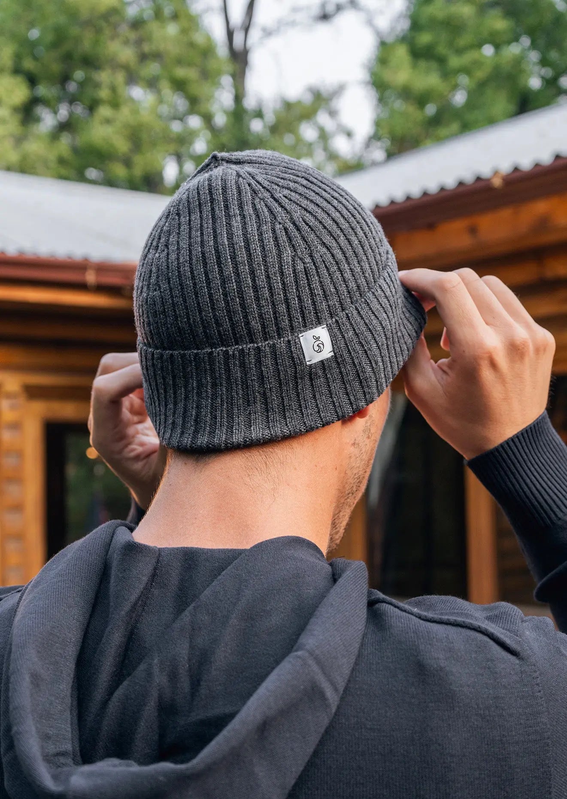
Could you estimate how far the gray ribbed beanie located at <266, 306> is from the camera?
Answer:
About 945 millimetres.
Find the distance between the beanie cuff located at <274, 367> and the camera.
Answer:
About 957 millimetres.
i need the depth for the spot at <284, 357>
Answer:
About 954 millimetres.
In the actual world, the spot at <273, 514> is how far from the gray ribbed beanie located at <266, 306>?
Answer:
About 148 millimetres.
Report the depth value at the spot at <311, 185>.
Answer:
About 982 millimetres.
